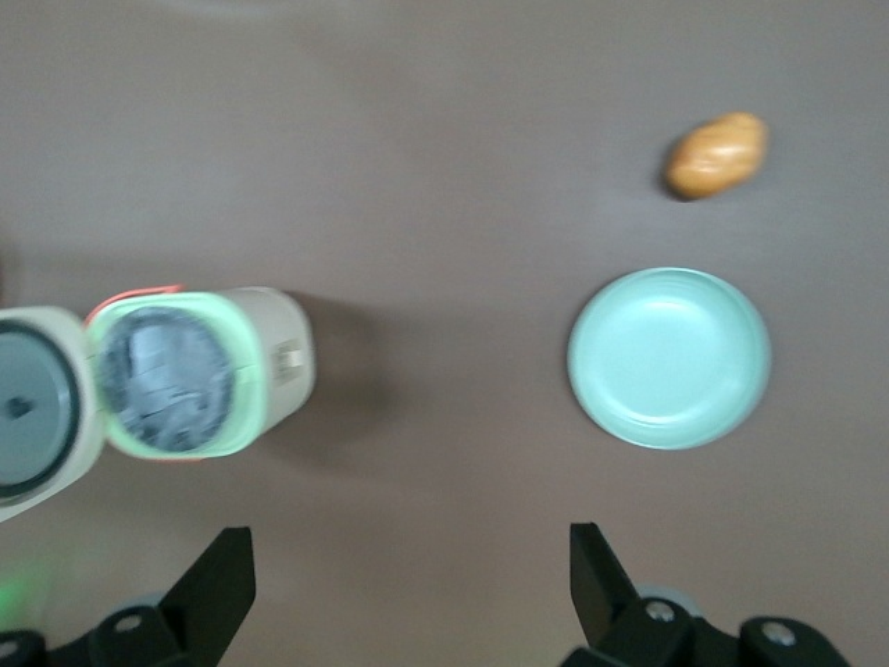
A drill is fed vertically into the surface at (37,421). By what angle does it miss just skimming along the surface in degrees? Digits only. 24
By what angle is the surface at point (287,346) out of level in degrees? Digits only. 85
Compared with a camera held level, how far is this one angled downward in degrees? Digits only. 77
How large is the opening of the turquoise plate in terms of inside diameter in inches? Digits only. 7.4
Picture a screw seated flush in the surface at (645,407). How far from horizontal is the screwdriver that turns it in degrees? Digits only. 89
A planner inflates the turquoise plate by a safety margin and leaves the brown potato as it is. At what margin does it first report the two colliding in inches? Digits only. 2.8
